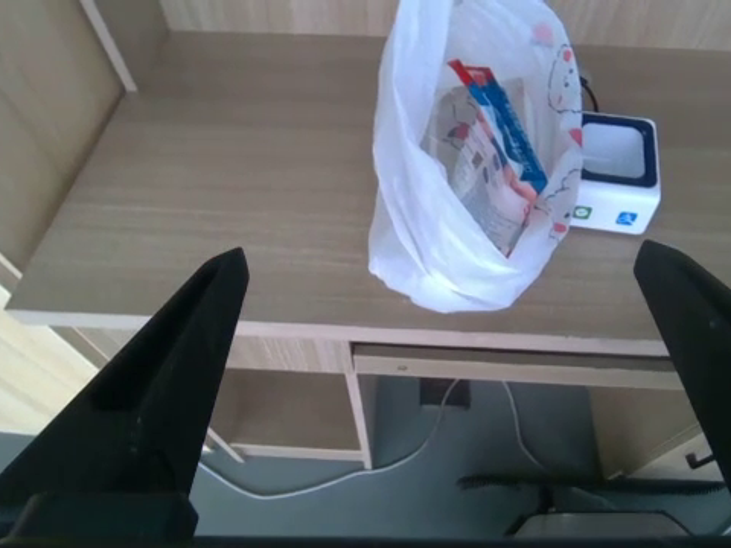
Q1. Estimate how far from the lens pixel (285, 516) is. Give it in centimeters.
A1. 100.0 cm

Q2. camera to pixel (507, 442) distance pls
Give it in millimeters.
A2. 1067 mm

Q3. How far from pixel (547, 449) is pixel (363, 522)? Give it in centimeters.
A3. 41.1 cm

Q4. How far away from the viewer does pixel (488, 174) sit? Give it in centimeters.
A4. 42.1 cm

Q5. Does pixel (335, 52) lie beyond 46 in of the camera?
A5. no

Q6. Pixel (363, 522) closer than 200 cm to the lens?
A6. yes

